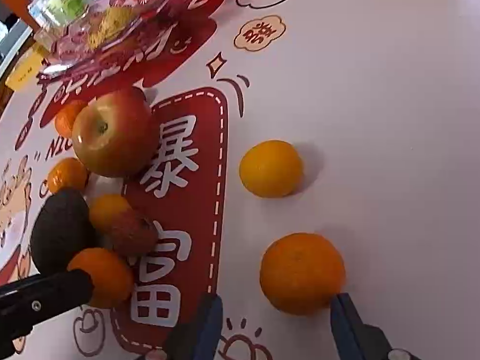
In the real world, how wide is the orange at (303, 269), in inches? 1.5
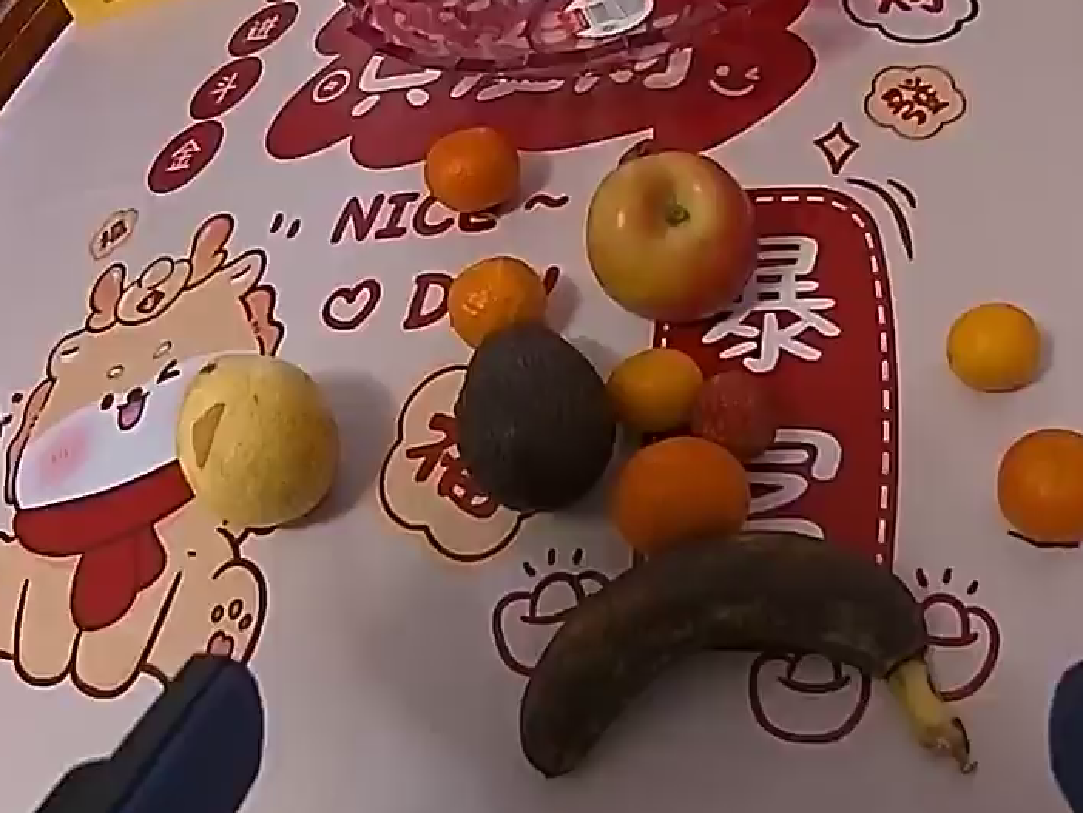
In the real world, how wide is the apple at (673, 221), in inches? 2.5
